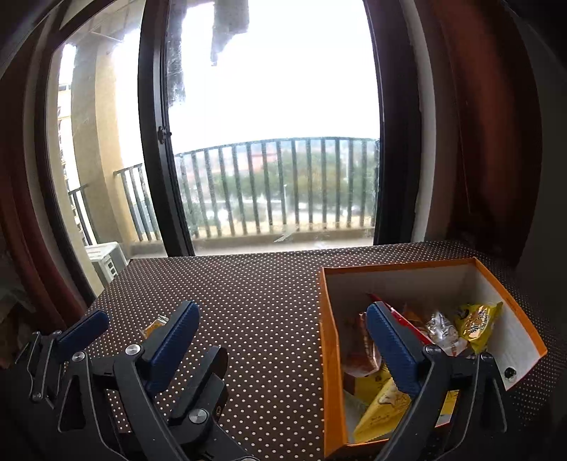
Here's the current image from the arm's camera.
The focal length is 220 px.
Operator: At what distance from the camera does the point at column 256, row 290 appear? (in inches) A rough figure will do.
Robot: Its depth is about 17 in.
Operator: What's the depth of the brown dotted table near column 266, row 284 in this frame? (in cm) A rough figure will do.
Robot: The depth is 44 cm.
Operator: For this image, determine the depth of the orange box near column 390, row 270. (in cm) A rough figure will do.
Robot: I'd estimate 28 cm.
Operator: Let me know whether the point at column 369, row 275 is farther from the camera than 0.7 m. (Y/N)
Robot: N
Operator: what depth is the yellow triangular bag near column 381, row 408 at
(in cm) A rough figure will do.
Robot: Maybe 14 cm.
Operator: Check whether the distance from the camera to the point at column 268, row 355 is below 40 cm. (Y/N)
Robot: Y
